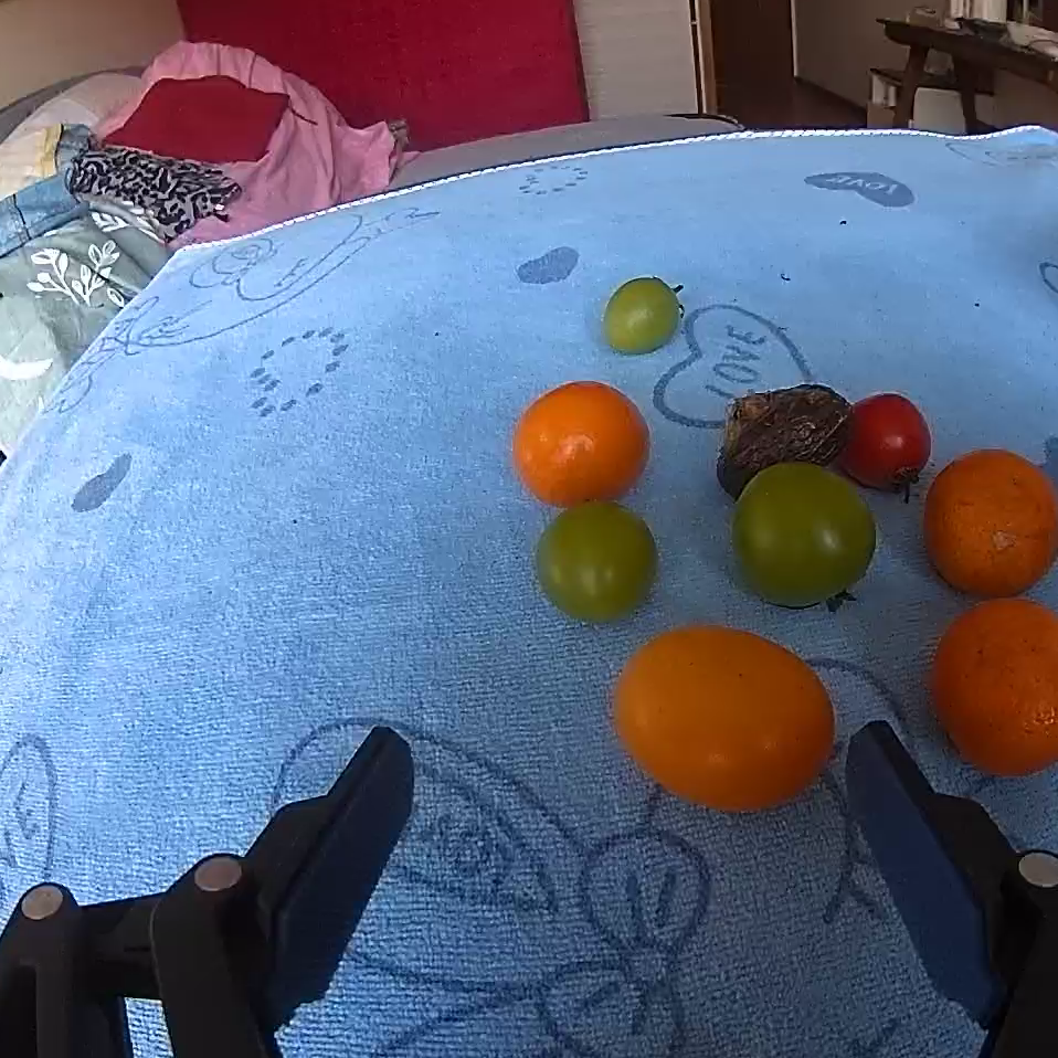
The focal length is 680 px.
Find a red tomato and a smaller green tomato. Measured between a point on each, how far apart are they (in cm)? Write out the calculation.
Red tomato: pixel (890, 433), depth ~ 18.0 cm
Smaller green tomato: pixel (645, 309), depth ~ 24.0 cm
Gap across the image ~ 8.8 cm
Depth gap = 24.0 - 18.0 = 6.0 cm
Total distance = sqrt(gap across the image**2 + depth gap**2) = sqrt(8.8**2 + 6.0**2) = 10.7 cm
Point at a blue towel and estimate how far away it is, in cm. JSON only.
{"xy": [614, 1017], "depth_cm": 10.9}
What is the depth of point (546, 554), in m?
0.16
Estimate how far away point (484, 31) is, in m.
2.17
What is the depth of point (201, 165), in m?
1.04
